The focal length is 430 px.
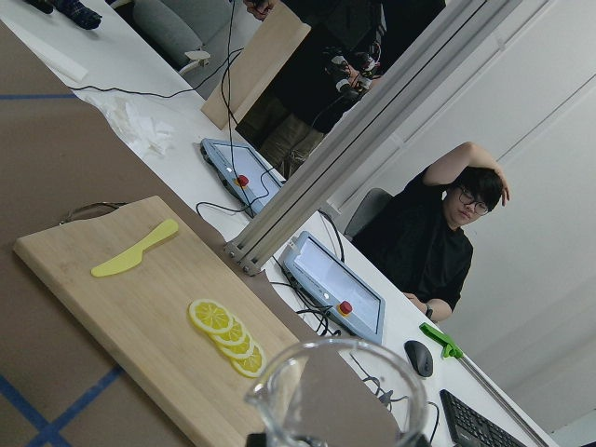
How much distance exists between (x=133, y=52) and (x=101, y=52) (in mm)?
157

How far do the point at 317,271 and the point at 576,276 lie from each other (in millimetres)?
2012

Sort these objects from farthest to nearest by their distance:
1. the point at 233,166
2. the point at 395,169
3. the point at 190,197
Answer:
the point at 395,169, the point at 233,166, the point at 190,197

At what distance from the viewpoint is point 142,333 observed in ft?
1.529

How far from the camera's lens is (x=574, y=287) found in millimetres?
2399

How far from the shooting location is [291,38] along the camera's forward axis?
1206 millimetres

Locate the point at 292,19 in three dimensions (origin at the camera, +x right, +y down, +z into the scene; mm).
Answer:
(-17, -558, 1183)

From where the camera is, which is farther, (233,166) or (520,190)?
(520,190)

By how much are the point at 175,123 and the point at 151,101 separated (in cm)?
8.3

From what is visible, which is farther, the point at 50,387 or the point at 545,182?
the point at 545,182

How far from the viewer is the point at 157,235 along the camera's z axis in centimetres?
58.6

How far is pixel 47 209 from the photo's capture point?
0.523 metres

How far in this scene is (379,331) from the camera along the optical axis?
103.0cm

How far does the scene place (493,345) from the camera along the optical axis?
2627 mm

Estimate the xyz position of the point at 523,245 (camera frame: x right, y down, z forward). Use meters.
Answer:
(1.264, 0.131, 2.420)

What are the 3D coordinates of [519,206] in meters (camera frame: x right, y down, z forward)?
(1.211, -0.087, 2.368)

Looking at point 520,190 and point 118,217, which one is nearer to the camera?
point 118,217

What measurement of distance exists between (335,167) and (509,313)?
2.364m

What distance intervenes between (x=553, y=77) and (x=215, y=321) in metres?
2.275

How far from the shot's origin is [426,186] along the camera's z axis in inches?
69.43

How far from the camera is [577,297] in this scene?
240.4 centimetres

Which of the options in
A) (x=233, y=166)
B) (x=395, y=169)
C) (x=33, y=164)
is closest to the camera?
(x=33, y=164)

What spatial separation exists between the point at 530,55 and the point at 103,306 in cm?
235.6
